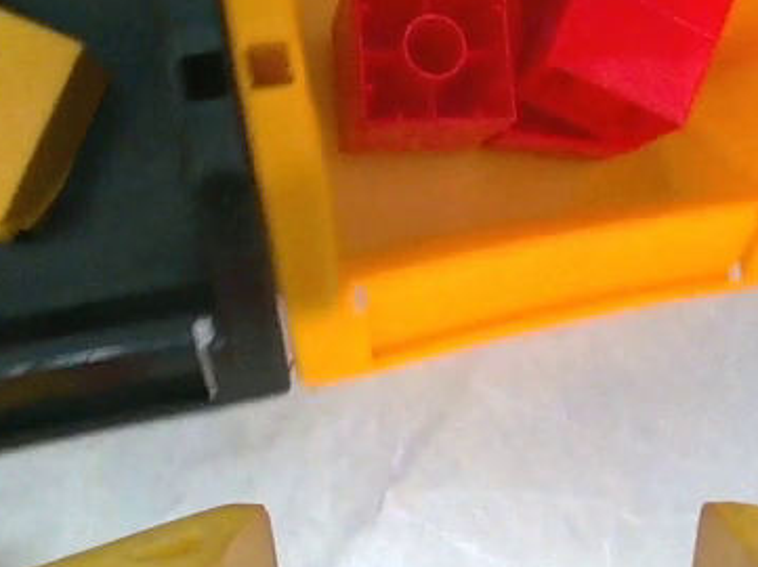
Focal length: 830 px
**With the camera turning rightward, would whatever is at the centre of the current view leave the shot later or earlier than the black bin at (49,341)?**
Later

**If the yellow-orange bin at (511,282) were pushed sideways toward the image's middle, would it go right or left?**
Left

